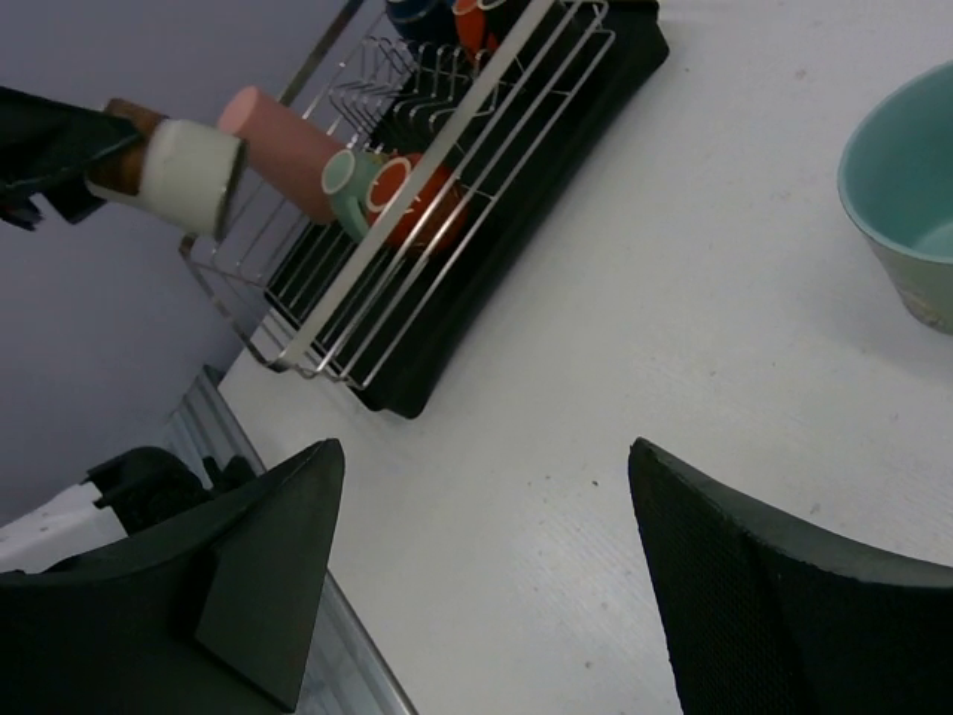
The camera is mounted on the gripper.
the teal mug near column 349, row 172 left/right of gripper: left
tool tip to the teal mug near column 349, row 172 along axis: 14.7 in
